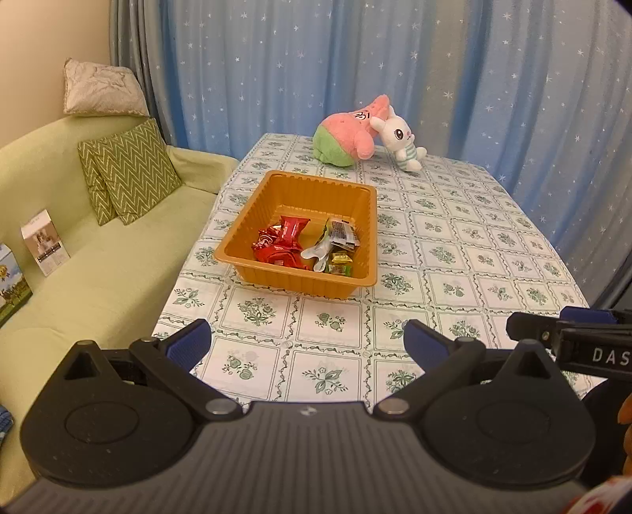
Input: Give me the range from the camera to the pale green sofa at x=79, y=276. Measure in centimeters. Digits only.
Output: 80.4
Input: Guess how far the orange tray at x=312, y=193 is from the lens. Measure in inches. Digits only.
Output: 22.6
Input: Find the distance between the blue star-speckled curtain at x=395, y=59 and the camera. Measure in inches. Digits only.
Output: 33.4
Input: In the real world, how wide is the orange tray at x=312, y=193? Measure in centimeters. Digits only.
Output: 21.5
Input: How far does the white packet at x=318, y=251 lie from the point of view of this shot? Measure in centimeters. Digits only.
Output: 46.1
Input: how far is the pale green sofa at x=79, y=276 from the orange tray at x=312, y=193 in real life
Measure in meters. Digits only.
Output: 0.868
